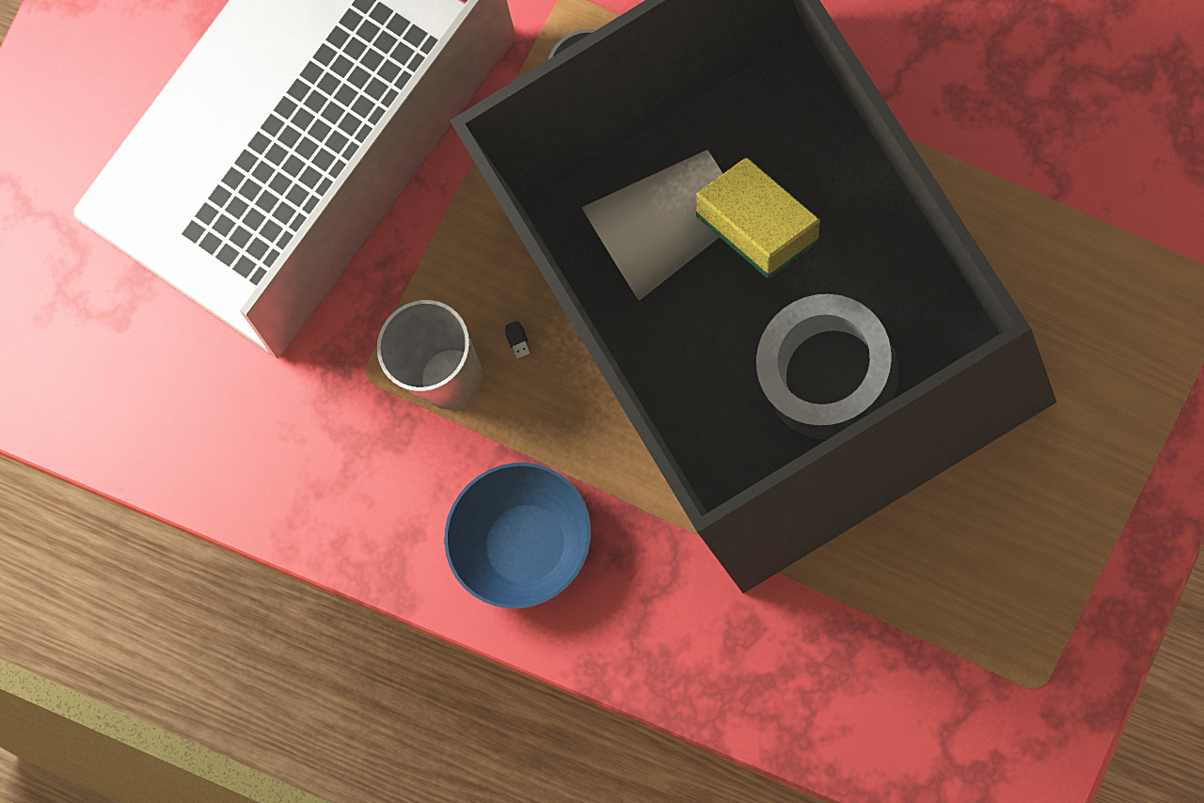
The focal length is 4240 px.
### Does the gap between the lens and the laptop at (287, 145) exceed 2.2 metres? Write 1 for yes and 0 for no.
1

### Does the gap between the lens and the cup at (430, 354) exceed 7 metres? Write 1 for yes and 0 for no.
0

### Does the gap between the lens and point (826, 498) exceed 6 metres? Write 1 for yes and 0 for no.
0

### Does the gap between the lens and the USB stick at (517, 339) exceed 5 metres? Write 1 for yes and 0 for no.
0

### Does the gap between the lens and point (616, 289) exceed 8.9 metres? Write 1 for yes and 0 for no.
0

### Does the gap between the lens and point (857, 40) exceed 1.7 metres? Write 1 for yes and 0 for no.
1

